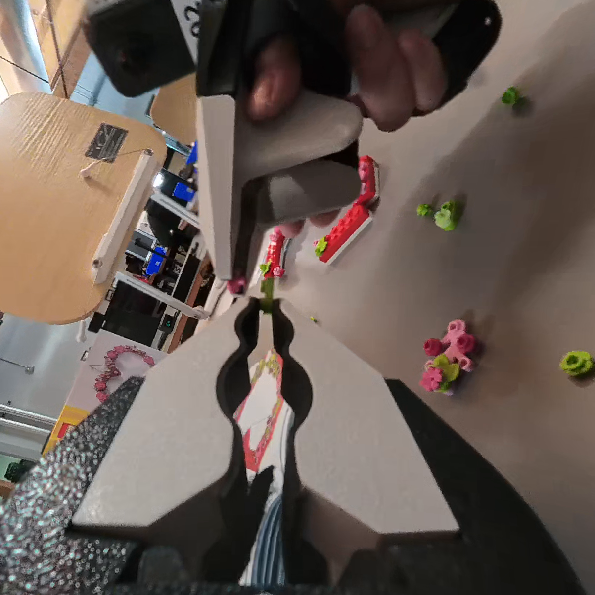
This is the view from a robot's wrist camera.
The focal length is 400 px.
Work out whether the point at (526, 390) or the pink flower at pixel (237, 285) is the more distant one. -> It's the pink flower at pixel (237, 285).
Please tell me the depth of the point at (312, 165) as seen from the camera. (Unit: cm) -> Maybe 18.8 centimeters.
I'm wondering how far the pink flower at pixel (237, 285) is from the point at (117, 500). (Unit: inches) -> It comes to 4.0 inches.
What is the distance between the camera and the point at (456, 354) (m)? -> Approximately 0.160 meters.
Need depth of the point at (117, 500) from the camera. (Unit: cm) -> The point at (117, 500) sits about 6.1 centimeters away.
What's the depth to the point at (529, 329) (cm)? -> Somewhere near 14.4 centimeters.
